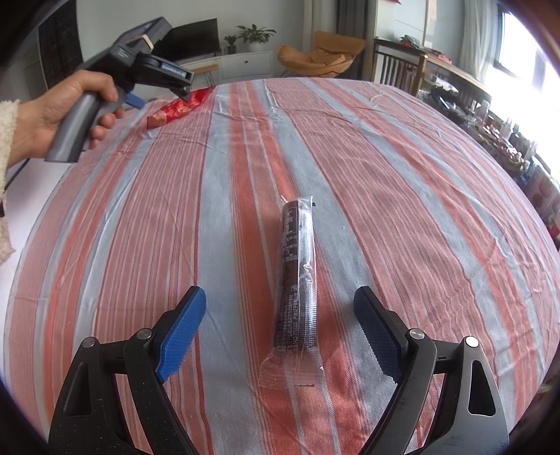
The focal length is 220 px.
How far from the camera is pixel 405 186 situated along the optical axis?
0.179m

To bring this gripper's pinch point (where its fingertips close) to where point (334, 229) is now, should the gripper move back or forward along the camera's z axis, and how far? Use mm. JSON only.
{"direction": "forward", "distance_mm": 20}

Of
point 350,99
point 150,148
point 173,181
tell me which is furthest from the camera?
point 350,99

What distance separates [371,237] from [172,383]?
15.8 centimetres

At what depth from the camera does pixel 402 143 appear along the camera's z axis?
23.2 centimetres

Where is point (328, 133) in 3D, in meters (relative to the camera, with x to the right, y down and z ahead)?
(0.062, -0.121, 0.240)

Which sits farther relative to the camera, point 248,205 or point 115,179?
point 115,179

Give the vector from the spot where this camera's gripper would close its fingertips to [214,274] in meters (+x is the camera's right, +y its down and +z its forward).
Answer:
(-0.041, -0.010, 0.000)

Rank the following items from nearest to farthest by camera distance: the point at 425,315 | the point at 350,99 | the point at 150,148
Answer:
the point at 425,315 → the point at 150,148 → the point at 350,99

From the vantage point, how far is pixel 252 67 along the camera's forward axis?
6.661 feet

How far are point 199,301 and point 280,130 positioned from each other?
0.215m

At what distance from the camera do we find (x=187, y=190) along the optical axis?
178 mm

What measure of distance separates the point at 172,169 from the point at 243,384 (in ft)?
0.668

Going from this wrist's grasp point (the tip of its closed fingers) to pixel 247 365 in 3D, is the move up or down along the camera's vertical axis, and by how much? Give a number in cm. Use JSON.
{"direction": "down", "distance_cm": 3.3}

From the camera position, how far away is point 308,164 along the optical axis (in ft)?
0.645

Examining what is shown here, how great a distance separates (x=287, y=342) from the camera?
0.094 meters

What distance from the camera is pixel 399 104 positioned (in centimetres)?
35.1

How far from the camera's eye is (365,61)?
64.28 inches

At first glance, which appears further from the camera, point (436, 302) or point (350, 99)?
point (350, 99)

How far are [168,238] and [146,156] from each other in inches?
5.98

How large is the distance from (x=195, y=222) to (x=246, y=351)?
0.100 meters

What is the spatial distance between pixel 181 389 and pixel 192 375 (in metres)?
0.011

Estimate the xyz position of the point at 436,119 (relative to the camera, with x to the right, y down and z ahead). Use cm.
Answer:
(34.3, -24.1, 32.3)

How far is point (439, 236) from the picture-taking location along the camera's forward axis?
142 mm

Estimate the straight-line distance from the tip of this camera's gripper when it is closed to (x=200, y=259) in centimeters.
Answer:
5.5

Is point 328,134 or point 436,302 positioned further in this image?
point 328,134

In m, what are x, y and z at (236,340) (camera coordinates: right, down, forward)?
(-0.022, 0.058, 0.104)
